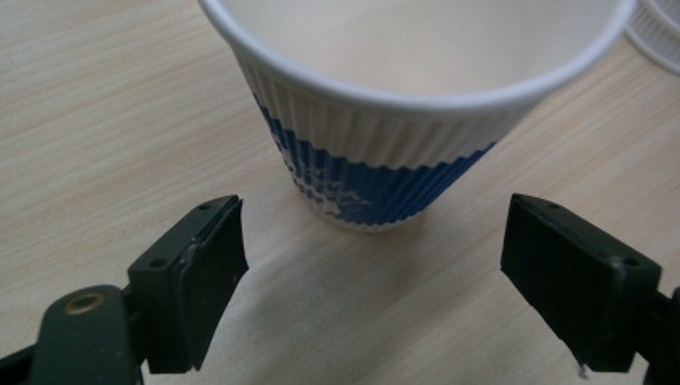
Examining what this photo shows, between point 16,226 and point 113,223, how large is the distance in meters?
0.04

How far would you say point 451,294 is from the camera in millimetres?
127

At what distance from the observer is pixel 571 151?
15.4 centimetres

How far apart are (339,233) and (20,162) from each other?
0.438ft

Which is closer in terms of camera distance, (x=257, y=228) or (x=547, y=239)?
(x=547, y=239)

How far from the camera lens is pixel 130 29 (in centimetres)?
17.1

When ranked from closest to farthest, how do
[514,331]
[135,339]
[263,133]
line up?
[135,339] < [514,331] < [263,133]

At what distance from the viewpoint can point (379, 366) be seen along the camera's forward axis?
0.383 ft

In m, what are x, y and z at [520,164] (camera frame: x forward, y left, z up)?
(0.150, -0.078, 0.012)

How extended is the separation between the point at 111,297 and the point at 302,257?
2.87 inches

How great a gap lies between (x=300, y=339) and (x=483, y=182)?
0.10 metres

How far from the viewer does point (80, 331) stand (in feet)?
0.18

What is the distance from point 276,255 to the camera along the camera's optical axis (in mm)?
130

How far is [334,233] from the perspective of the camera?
13.5 cm

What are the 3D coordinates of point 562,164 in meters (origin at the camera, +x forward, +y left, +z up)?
(0.151, -0.097, 0.012)

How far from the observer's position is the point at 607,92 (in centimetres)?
16.8

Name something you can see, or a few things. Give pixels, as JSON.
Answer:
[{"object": "blue band", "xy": [388, 190]}]

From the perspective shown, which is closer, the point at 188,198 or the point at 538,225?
the point at 538,225
